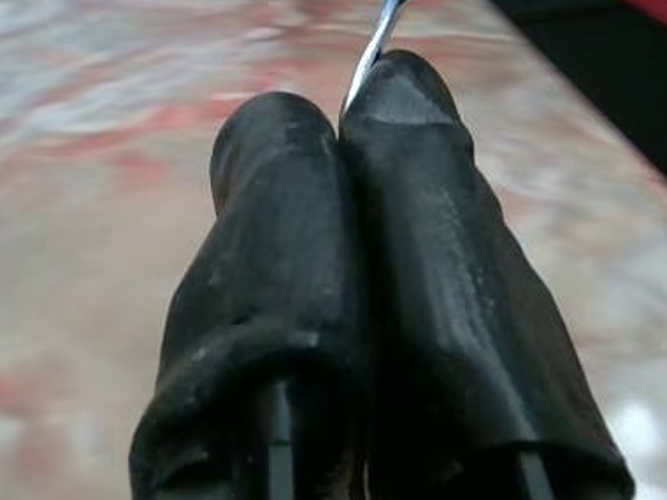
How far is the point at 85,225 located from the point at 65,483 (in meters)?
0.154

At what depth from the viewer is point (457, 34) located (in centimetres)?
50.7

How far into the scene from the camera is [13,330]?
10.71 inches

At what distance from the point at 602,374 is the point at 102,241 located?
0.218 m

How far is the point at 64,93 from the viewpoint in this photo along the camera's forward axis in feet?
1.582

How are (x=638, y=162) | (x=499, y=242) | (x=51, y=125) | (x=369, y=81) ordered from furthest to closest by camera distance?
1. (x=51, y=125)
2. (x=638, y=162)
3. (x=369, y=81)
4. (x=499, y=242)

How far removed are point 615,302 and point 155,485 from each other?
21.7 cm

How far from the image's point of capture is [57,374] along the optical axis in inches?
9.82

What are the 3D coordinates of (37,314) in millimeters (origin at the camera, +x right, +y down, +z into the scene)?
(-119, 26, 279)

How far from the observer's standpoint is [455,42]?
49.4 cm

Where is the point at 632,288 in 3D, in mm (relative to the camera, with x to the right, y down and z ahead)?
(108, 14, 259)

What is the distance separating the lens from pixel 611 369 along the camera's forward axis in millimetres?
228

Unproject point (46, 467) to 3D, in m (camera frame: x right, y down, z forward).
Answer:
(-0.088, 0.066, 0.215)

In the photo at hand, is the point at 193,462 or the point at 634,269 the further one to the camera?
the point at 634,269

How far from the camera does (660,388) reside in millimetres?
220

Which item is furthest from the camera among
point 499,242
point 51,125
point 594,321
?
point 51,125

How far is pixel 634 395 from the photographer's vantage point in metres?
0.219

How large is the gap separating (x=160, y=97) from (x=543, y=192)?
26.0cm

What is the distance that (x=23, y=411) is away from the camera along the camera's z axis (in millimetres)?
236

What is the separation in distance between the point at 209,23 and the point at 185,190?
0.276 m

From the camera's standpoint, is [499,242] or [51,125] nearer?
[499,242]

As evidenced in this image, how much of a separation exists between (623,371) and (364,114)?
6.83 inches
